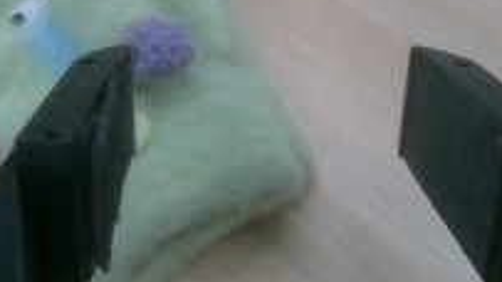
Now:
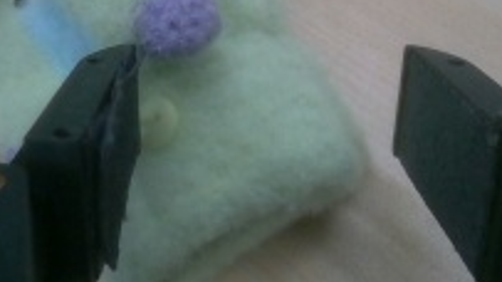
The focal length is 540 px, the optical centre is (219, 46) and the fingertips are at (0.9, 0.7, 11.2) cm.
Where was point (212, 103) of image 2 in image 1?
[181, 118]
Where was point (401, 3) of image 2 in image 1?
[348, 38]
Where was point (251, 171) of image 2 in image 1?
[210, 176]
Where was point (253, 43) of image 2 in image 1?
[218, 70]
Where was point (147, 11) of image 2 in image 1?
[136, 34]
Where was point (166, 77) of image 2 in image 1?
[144, 94]
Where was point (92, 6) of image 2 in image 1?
[92, 27]
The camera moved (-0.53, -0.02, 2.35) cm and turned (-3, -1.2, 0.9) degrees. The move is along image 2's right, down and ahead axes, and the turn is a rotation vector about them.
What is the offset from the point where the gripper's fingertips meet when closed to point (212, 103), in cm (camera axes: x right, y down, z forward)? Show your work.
Same point in image 1: (181, 118)
Lens distortion: small
With the camera's turn undone = (181, 118) rotated by (3, 1.2, -0.9) degrees = (193, 90)
Shift in x = 193 - 212 = -19 px
Pixels from centre = 193 - 219 = -26 px
Depth = (focal length * move right - pixels from centre * move ahead) / shift = (540 * (-0.53) - (-26) * 2.35) / (-19) = (-286.2 - (-61.1)) / (-19) = -225.1 / (-19) = 11.8 cm
Right of the camera = (x - centre x) * depth / focal length = (212 - 219) * 11.8 / 540 = -0.2 cm
Down from the camera = (y - centre y) * depth / focal length = (103 - 46) * 11.8 / 540 = 1.2 cm
From the fingertips = (right, down, depth) - fingertips = (-0.2, 1.2, 11.8) - (0.9, 0.7, 11.2) = (-1.1, 0.5, 0.6) cm
Would the fingertips close on that exact spot? yes
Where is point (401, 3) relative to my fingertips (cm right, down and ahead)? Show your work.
Same point in image 1: (348, 38)
Lens distortion: small
With the camera's turn undone = (348, 38) rotated by (3, 1.2, -0.9) degrees = (360, 7)
Shift in x = 360 - 401 = -41 px
Pixels from centre = 360 - 219 = 141 px
Depth = (focal length * move right - pixels from centre * move ahead) / shift = (540 * (-0.53) - 141 * 2.35) / (-41) = (-286.2 - 331.35) / (-41) = -617.55 / (-41) = 15.1 cm
Right of the camera = (x - centre x) * depth / focal length = (401 - 219) * 15.1 / 540 = 5.1 cm
Down from the camera = (y - centre y) * depth / focal length = (3 - 46) * 15.1 / 540 = -1.2 cm
From the fingertips = (right, down, depth) - fingertips = (5.1, -1.2, 15.1) - (0.9, 0.7, 11.2) = (4.2, -1.9, 3.9) cm
Would the fingertips close on that exact spot? no
